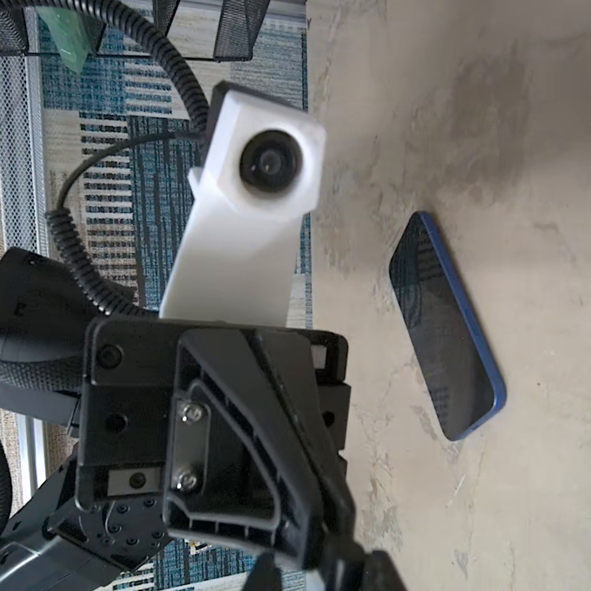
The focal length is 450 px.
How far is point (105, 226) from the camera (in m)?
0.643
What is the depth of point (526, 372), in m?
0.252
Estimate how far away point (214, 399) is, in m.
0.144
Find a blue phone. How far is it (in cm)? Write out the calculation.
Location: (444, 330)
Edges: (408, 221), (479, 425)
Apparent span = √((479 − 408)² + (425 − 221)²) = 216 px
Real span ≈ 15.4 cm
Depth = focal length × real span ÷ apparent span = 450 × 15.4 ÷ 216 = 32.1 cm
